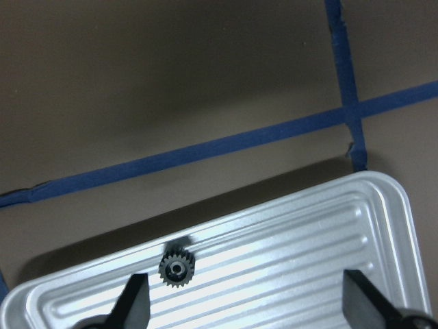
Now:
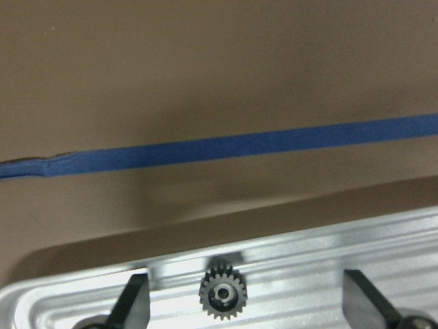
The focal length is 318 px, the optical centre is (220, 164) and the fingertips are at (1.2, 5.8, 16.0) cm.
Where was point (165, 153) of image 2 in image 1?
[118, 171]
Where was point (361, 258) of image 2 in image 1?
[277, 228]
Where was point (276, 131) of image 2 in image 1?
[199, 143]
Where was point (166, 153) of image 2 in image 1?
[119, 171]
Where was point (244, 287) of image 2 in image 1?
[190, 262]
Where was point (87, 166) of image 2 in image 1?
[62, 190]
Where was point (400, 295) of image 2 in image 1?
[310, 251]
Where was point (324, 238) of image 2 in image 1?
[248, 217]
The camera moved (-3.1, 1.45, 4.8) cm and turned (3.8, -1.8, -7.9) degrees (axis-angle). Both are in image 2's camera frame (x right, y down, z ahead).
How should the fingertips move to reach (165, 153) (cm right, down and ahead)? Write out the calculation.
In image 1: (118, 171)
Lens distortion: small
With the camera's turn undone = (118, 171) rotated by (-3.8, 1.8, 7.9) degrees = (127, 179)
Disparity in x = 127 - 165 = -38 px
Pixels from centre = 127 - 220 = -93 px
Depth = (focal length * move right - pixels from centre * move ahead) / disparity = (318 * (-3.1) - (-93) * 4.8) / (-38) = (-985.8 - (-446.4)) / (-38) = -539.4 / (-38) = 14.2 cm
Right of the camera = (x - centre x) * depth / focal length = (165 - 220) * 14.2 / 318 = -2.5 cm
Down from the camera = (y - centre y) * depth / focal length = (153 - 164) * 14.2 / 318 = -0.5 cm
Offset = (right, down, depth) - fingertips = (-2.5, -0.5, 14.2) - (1.2, 5.8, 16.0) = (-3.7, -6.3, -1.8) cm
If I closed now, would that point be between the fingertips? no
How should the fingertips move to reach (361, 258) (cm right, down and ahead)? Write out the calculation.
In image 1: (277, 228)
Lens distortion: small
With the camera's turn undone = (277, 228) rotated by (-3.8, 1.8, 7.9) degrees = (277, 259)
Disparity in x = 277 - 361 = -84 px
Pixels from centre = 277 - 220 = 57 px
Depth = (focal length * move right - pixels from centre * move ahead) / disparity = (318 * (-3.1) - 57 * 4.8) / (-84) = (-985.8 - 273.6) / (-84) = -1259.4 / (-84) = 15.0 cm
Right of the camera = (x - centre x) * depth / focal length = (361 - 220) * 15.0 / 318 = 6.7 cm
Down from the camera = (y - centre y) * depth / focal length = (258 - 164) * 15.0 / 318 = 4.4 cm
Offset = (right, down, depth) - fingertips = (6.7, 4.4, 15.0) - (1.2, 5.8, 16.0) = (5.5, -1.4, -1.0) cm
If I closed now, would that point be between the fingertips? no
